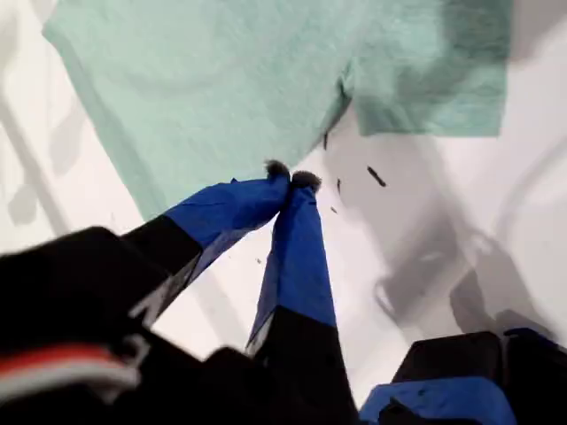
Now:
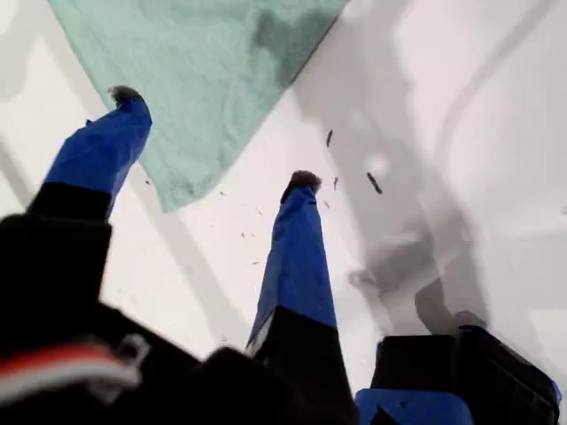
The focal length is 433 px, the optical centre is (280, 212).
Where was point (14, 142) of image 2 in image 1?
[64, 211]
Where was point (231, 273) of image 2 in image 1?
[254, 310]
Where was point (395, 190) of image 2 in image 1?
[401, 179]
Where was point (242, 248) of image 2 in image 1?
[261, 279]
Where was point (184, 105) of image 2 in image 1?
[199, 141]
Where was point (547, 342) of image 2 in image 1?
out of view
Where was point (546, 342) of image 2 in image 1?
out of view
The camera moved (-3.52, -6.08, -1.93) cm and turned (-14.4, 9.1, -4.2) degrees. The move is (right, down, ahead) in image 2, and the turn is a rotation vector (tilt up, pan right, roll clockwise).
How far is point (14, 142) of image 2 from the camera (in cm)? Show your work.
Match in image 1: (64, 211)
Lens distortion: small
Corrected for the turn = (64, 211) rotated by (14.4, -9.1, 4.2) degrees = (-37, 72)
Shift in y = 72 − 142 = -70 px
Pixels from centre = 72 − 212 = -140 px
Depth = (focal length × move down − pixels from centre × move ahead) ÷ shift = (433 × (-6.08) − (-140) × (-1.93)) ÷ (-70) = (-2632.64 − 270.2) ÷ (-70) = -2902.84 ÷ (-70) = 41.5 cm
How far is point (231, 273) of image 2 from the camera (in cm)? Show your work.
Match in image 1: (254, 310)
Lens distortion: small
Corrected for the turn = (254, 310) rotated by (14.4, -9.1, 4.2) degrees = (182, 196)
Shift in y = 196 − 273 = -77 px
Pixels from centre = 196 − 212 = -16 px
Depth = (focal length × move down − pixels from centre × move ahead) ÷ shift = (433 × (-6.08) − (-16) × (-1.93)) ÷ (-77) = (-2632.64 − 30.88) ÷ (-77) = -2663.52 ÷ (-77) = 34.6 cm
